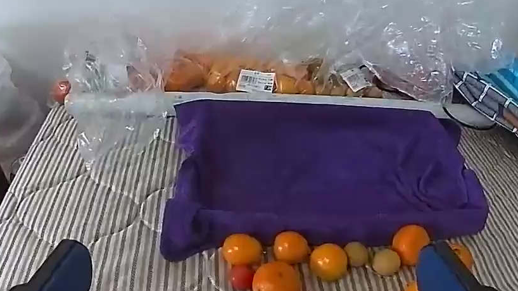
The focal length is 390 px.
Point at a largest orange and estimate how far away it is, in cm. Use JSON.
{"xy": [277, 285], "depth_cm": 30.9}
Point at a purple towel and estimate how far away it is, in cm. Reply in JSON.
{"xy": [340, 174], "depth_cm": 45.9}
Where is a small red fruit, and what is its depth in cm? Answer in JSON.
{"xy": [241, 274], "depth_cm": 33.1}
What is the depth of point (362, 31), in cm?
60.7
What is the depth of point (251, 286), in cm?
33.1
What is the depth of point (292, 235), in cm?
35.5
